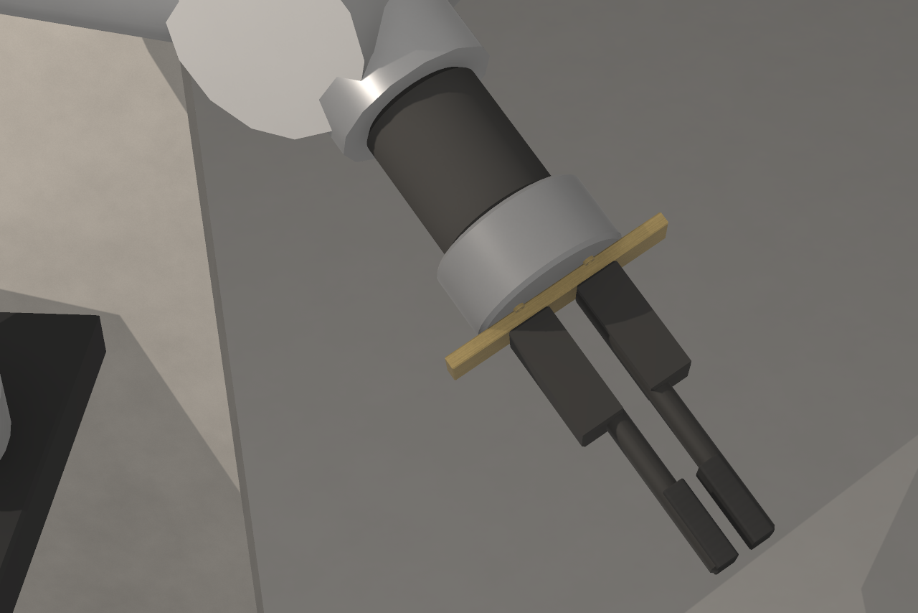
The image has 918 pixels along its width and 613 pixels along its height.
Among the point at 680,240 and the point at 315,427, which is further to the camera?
the point at 680,240

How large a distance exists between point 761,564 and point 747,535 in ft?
4.464

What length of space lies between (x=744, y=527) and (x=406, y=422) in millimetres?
1539

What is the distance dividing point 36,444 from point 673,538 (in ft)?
3.982

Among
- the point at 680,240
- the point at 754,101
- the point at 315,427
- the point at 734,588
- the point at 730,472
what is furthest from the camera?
the point at 754,101

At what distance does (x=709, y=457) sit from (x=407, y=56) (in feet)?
0.654

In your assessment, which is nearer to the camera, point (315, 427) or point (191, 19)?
point (191, 19)

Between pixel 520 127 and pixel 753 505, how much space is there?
2033 millimetres

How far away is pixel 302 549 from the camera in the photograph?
6.990 ft

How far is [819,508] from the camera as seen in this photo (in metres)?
2.154

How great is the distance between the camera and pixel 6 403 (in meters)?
1.018

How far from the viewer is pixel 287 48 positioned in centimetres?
80.0

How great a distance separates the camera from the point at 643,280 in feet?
8.146

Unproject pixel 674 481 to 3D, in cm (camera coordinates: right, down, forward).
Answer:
(8.4, 6.8, 76.7)

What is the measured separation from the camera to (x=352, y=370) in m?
2.363

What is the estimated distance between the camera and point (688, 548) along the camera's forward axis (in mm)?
2113

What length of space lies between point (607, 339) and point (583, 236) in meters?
0.046

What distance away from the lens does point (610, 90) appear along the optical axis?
9.296ft

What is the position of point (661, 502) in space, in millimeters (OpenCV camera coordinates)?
(79, 76, 769)

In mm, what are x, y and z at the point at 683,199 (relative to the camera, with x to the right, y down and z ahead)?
(298, -143, 2618)

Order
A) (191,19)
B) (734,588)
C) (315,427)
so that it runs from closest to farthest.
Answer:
(191,19) < (734,588) < (315,427)

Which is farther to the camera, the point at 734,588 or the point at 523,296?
the point at 734,588

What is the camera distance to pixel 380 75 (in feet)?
2.584
